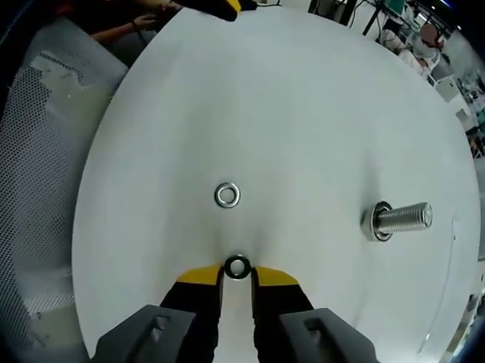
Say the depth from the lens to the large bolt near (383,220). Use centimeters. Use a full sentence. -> The large bolt near (383,220) lies at roughly 10.3 cm from the camera.
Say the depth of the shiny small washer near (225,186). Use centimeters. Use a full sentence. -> The shiny small washer near (225,186) lies at roughly 13.4 cm from the camera.
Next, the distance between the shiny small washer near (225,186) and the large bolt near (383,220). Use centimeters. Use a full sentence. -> The distance separating the shiny small washer near (225,186) and the large bolt near (383,220) is roughly 13.2 cm.
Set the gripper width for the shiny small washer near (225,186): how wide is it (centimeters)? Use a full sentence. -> The estimated width of the shiny small washer near (225,186) is 1.9 cm.
